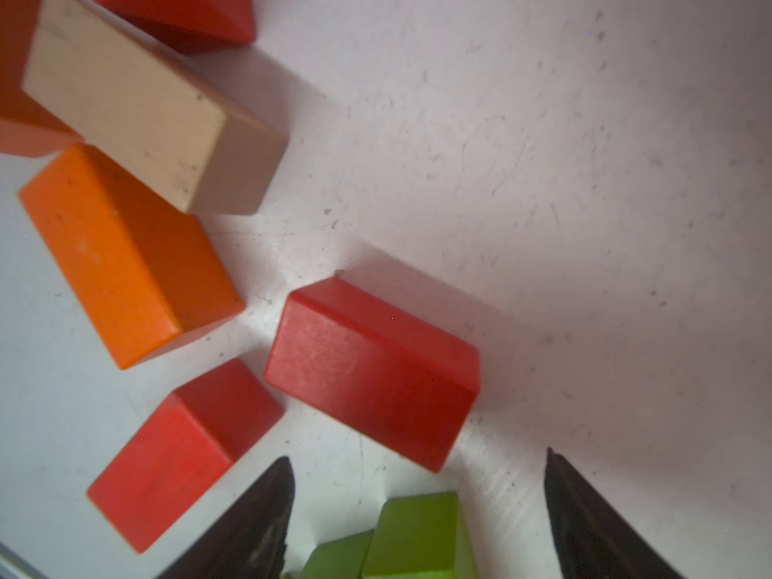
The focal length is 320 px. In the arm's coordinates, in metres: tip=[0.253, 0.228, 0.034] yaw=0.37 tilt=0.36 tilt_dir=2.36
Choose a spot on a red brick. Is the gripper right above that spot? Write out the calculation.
Red brick: at (369, 371)
Spot straight below the gripper: (425, 474)
Offset right in the image ≈ -0.017 m
Offset up in the image ≈ 0.029 m
Image right, in the arm's axes = (cos(yaw), sin(yaw)) = (cos(0.37), sin(0.37)) = (0.932, 0.362)
Image up, in the arm's axes = (-sin(yaw), cos(yaw)) = (-0.362, 0.932)
Move = offset right × image right + offset up × image up = -0.017 × (0.932, 0.362) + 0.029 × (-0.362, 0.932) = (-0.026, 0.021) m
Goal = tip + move = (0.253, 0.228) + (-0.026, 0.021) = (0.227, 0.249) m
Length of the move = √((-0.026)² + 0.021²) = 0.033 m
Lined up (within 0.02 m)? 0.033 ≥ 0.02, so no
